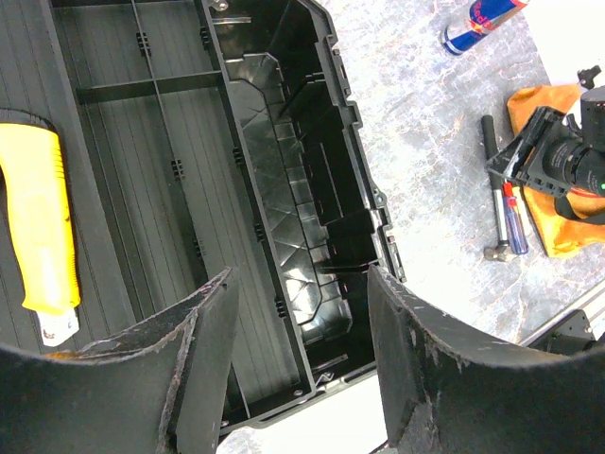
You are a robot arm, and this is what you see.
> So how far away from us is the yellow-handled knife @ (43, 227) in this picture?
21.7 cm
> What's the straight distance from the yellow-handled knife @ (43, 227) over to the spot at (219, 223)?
13.0 cm
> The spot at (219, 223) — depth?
31.9 cm
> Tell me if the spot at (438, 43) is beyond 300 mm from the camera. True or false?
true
